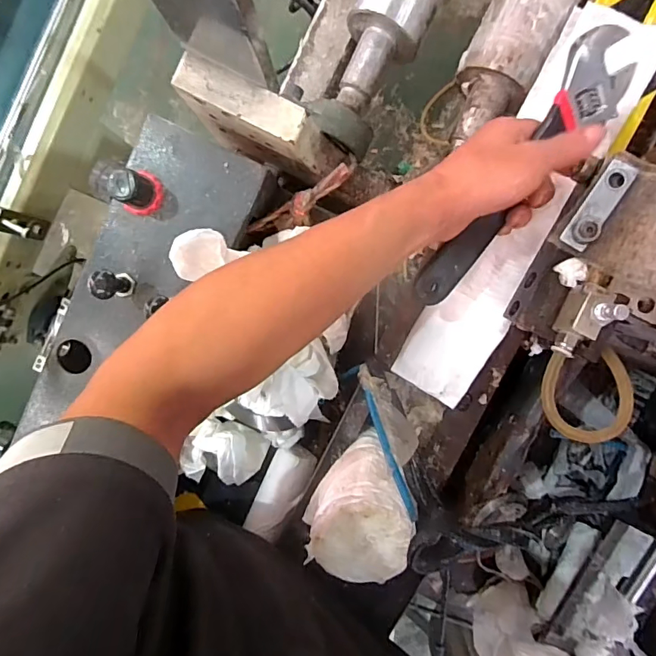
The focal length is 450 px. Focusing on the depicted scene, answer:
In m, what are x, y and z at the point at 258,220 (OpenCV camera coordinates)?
(-0.065, -0.100, 0.423)

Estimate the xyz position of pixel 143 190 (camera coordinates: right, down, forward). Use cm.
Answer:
(-15.3, -11.4, 37.5)

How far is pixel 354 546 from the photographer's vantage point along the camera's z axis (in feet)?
1.15

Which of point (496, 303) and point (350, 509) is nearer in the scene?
point (350, 509)

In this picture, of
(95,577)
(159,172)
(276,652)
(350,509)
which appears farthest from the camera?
(159,172)

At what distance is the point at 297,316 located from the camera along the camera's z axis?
28.4 centimetres

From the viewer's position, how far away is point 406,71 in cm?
121.1

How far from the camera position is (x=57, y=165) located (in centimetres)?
60.4

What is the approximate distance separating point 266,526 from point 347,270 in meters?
0.32

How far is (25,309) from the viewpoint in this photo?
0.66 meters

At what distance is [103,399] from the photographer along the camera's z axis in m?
0.24

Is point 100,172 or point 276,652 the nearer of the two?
point 276,652

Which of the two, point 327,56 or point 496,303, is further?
point 327,56

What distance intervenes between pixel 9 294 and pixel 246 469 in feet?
1.43

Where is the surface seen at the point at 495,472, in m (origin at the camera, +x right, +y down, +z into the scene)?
(0.145, 0.125, 0.391)

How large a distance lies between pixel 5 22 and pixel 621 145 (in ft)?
2.34

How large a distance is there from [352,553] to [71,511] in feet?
0.77

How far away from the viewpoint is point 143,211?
0.38m

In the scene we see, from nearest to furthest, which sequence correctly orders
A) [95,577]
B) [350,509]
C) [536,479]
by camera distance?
[95,577] < [350,509] < [536,479]

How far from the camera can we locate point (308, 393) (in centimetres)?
42.0

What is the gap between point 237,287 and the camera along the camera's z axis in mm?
264

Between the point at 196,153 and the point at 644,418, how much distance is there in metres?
0.58

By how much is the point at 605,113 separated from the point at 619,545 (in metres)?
0.43
